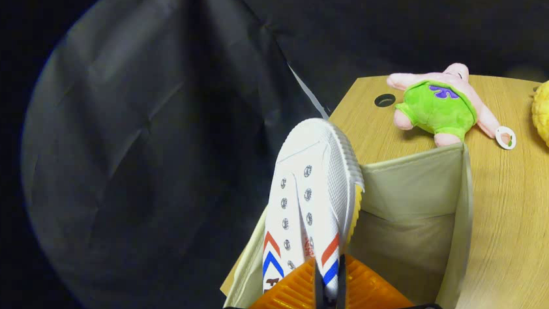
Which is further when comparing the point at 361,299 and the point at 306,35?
the point at 306,35

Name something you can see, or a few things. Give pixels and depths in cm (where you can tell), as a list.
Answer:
- wooden table [527,238]
- white shoe [308,199]
- storage box [422,199]
- pink plush toy [445,107]: 26.4 cm

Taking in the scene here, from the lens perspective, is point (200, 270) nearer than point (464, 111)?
No

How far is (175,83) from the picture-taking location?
693 mm

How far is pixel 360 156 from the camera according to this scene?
0.455 meters

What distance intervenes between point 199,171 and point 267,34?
0.734 meters

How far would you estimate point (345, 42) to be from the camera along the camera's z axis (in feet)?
2.359

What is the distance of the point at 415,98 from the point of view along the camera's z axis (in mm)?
308

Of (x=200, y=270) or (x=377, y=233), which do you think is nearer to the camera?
(x=377, y=233)

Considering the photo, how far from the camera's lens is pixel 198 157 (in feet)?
2.545

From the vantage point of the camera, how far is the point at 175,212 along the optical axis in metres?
0.732

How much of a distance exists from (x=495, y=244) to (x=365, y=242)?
0.216m

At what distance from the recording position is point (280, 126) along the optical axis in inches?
38.00

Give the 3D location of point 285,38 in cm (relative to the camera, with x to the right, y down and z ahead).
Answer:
(1.1, -62.2, 86.6)

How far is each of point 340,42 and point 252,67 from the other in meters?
0.377

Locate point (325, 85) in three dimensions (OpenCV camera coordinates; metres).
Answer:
(0.237, -0.403, 1.012)

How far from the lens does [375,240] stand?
28.0 cm

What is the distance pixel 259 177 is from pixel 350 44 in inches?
29.21
